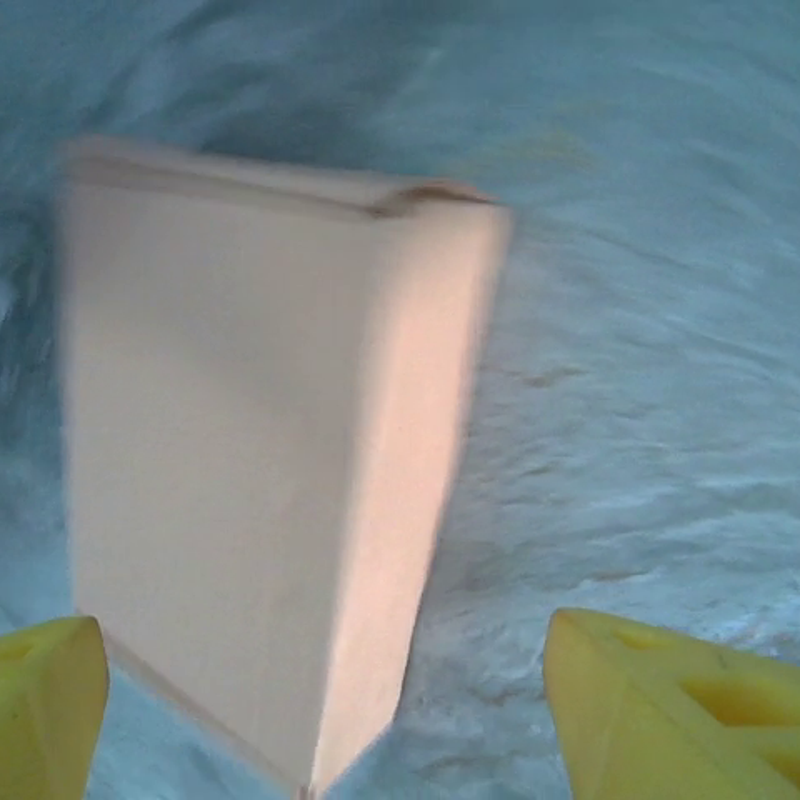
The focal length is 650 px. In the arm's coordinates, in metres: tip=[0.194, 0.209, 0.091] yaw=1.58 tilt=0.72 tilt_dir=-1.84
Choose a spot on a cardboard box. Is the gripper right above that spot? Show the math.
Cardboard box: pixel (274, 324)
Going straight down, the gripper lands at: (543, 483)
Gap right in the picture ≈ -0.043 m
Gap up in the picture ≈ 0.038 m
Picture right, in the arm's axes = (cos(yaw), sin(yaw)) = (cos(1.58), sin(1.58)) = (-0.009, 1.000)
Picture up, in the arm's axes = (-sin(yaw), cos(yaw)) = (-1.000, -0.009)
Move = gap right × picture right + gap up × picture up = -0.043 × (-0.009, 1.000) + 0.038 × (-1.000, -0.009) = (-0.038, -0.043) m
Target = tip + move = (0.194, 0.209) + (-0.038, -0.043) = (0.156, 0.166) m
Distance to move = √((-0.038)² + (-0.043)²) = 0.057 m
Lined up (within 0.02 m)? 0.057 ≥ 0.02, so no
